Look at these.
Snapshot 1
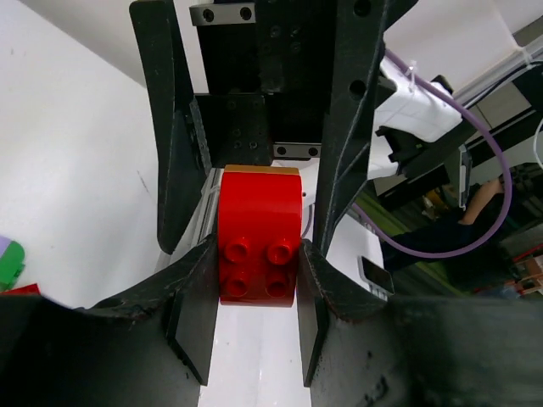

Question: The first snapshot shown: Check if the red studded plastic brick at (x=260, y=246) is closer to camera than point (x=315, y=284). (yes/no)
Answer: No

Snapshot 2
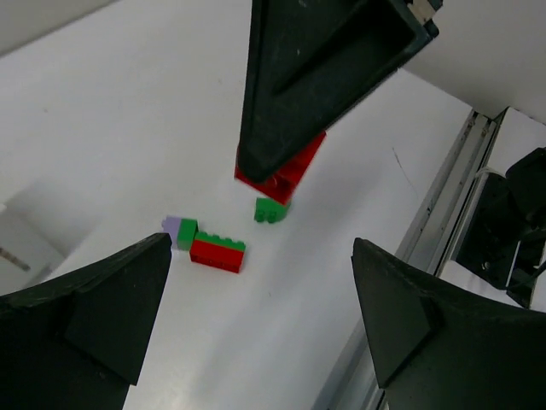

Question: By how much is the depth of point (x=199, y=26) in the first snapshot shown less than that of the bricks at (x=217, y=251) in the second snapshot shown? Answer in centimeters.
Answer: 22.4 cm

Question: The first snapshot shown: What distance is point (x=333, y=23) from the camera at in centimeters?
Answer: 15.7 cm

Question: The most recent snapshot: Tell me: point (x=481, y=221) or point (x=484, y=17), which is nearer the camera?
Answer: Point (x=481, y=221)

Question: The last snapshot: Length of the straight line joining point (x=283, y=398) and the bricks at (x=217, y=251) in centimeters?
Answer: 17.8 cm

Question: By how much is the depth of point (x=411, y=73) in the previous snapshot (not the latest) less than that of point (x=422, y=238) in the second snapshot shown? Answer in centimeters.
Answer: 12.9 cm

